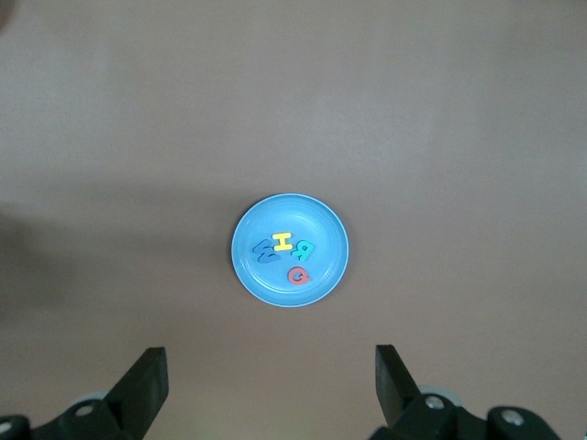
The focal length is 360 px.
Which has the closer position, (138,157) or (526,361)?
(138,157)

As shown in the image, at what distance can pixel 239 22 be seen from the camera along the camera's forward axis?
55.7 cm

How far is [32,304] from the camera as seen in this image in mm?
627

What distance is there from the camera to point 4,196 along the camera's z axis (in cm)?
59.4

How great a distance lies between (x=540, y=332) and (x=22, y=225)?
949 millimetres

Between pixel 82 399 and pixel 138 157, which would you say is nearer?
pixel 138 157

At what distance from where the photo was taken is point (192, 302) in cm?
63.2

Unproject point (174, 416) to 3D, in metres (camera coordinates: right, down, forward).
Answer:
(-0.230, 0.372, 0.670)

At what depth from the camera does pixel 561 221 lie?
62.1 centimetres

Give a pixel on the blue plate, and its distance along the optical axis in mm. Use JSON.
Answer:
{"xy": [323, 229], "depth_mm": 609}

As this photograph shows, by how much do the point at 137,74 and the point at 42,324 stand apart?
47.2 cm

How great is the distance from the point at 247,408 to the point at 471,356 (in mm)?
435

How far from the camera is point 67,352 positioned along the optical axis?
2.112ft

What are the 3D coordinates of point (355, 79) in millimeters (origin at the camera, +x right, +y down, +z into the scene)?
(97, -231, 575)

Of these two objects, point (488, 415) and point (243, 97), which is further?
point (243, 97)

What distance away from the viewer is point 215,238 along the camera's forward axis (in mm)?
614

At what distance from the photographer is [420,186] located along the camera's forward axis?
60.6 cm

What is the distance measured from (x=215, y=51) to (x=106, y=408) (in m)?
0.567
